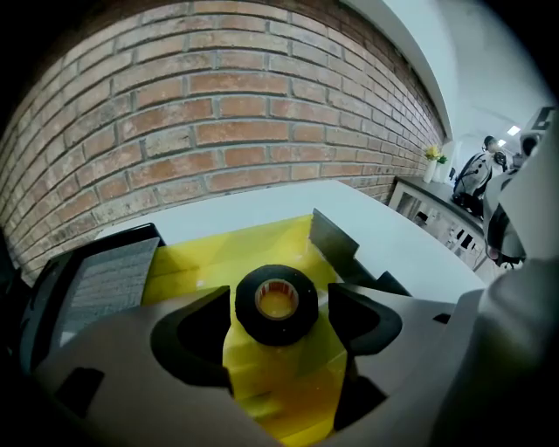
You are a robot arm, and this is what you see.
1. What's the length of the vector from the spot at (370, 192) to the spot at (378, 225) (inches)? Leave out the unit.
20.3
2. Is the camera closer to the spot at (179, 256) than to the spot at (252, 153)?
Yep.
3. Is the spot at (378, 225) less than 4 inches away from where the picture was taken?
Nope.
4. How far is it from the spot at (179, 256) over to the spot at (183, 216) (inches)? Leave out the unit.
6.8
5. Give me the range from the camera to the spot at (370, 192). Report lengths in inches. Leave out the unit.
24.7
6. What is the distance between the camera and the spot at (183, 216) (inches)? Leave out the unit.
10.2
